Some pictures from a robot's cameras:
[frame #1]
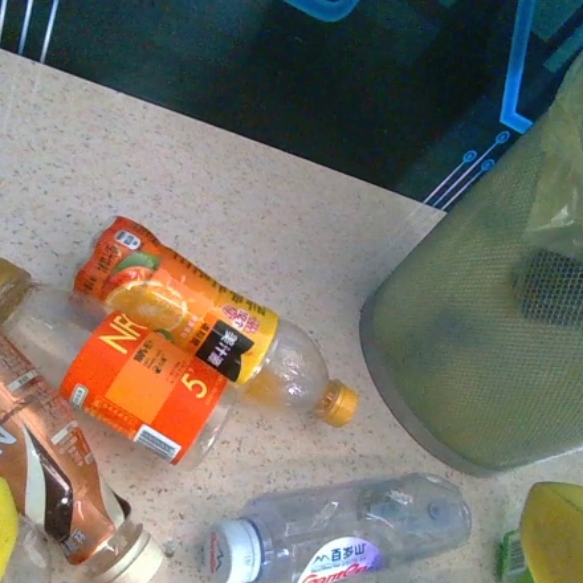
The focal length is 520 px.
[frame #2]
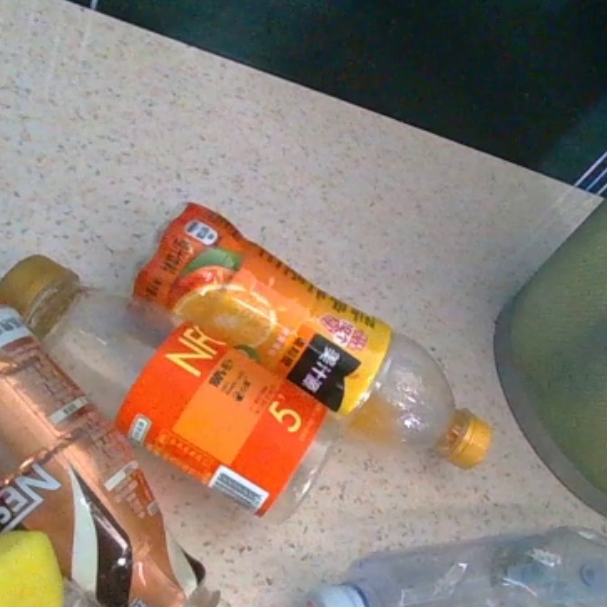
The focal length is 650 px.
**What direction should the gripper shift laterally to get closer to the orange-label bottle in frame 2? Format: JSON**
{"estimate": "left"}

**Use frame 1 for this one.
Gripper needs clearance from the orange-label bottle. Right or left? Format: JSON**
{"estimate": "right"}

